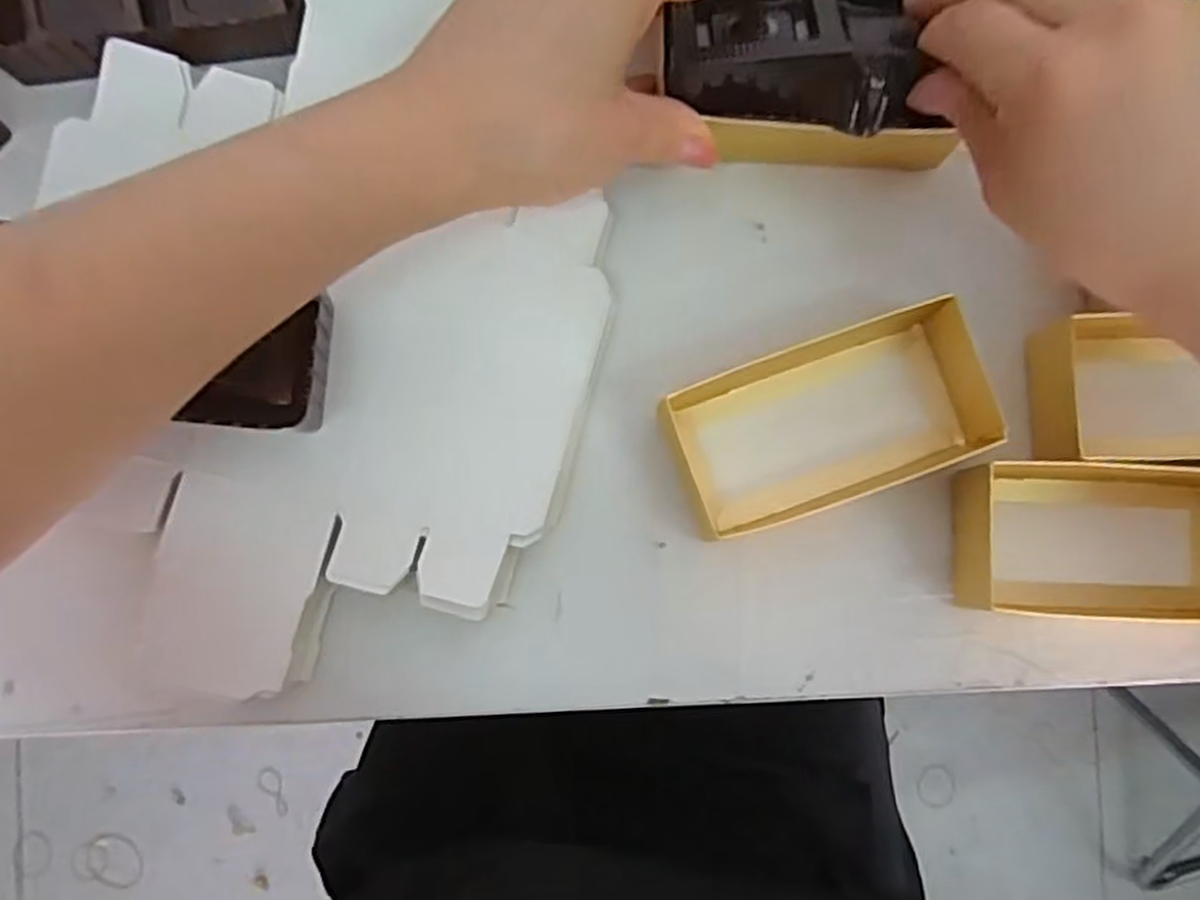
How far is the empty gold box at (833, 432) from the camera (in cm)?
30.6
